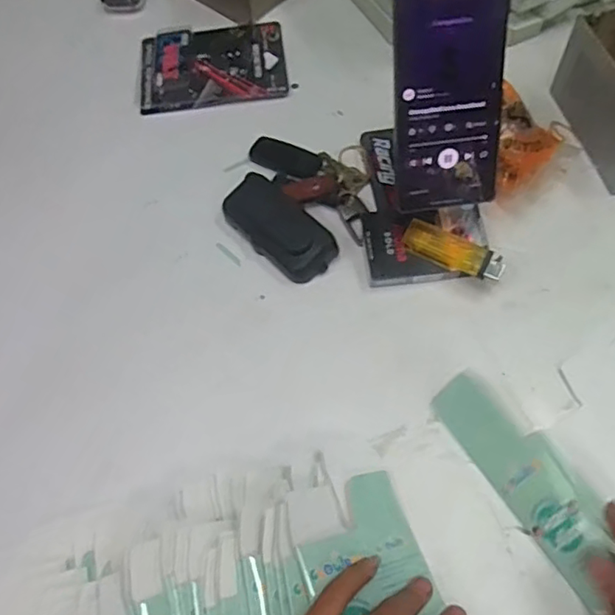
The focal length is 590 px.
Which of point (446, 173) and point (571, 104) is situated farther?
point (571, 104)

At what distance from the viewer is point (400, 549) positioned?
372mm

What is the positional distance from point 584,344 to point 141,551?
1.128 ft

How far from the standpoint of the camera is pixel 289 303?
0.482m

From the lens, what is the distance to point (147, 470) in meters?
0.416

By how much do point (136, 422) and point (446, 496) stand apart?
23.0 cm

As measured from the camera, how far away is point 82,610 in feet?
1.138

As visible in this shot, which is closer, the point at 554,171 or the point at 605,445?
the point at 605,445

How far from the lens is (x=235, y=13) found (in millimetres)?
645

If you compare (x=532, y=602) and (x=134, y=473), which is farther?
(x=134, y=473)

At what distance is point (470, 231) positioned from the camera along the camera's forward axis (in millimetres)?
479

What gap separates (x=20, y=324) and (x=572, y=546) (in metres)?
0.440

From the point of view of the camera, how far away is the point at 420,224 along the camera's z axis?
1.565 feet

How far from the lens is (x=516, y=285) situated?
18.51 inches

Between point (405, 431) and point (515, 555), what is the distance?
0.340 ft

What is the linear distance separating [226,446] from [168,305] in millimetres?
139

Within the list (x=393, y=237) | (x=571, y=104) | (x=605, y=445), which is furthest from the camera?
(x=571, y=104)

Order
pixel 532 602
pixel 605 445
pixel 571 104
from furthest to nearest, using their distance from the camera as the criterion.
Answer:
pixel 571 104 > pixel 605 445 > pixel 532 602

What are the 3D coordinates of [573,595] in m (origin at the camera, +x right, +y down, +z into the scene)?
(0.164, 0.177, 0.362)

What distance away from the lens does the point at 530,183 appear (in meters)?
0.498

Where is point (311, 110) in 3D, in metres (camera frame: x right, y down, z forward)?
(0.004, -0.195, 0.583)

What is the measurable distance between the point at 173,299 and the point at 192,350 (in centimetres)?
5.4

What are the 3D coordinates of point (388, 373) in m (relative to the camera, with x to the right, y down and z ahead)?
(0.061, 0.050, 0.444)
